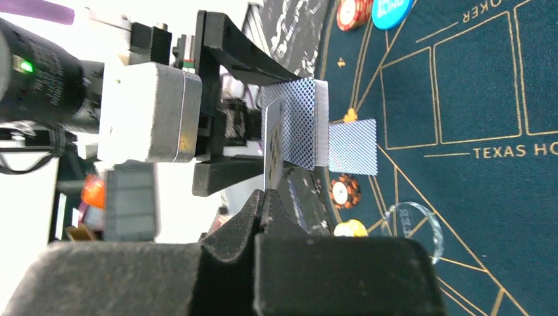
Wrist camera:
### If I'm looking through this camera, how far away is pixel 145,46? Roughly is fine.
It's 12 centimetres away.

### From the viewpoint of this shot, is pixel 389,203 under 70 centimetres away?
yes

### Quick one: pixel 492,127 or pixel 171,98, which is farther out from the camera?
It's pixel 492,127.

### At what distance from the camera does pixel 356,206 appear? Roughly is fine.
Somewhere near 35 centimetres.

